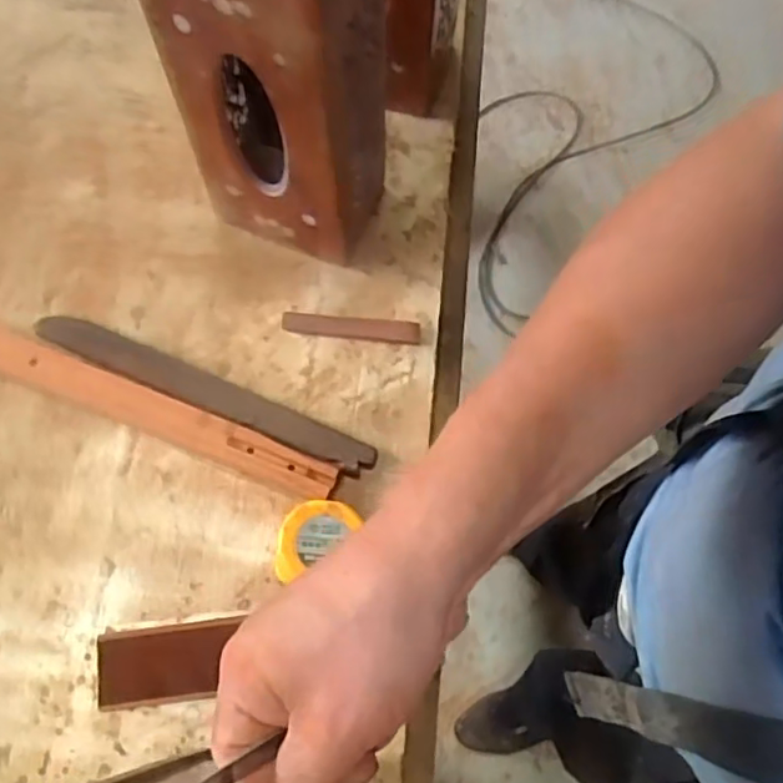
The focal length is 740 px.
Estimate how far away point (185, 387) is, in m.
0.599
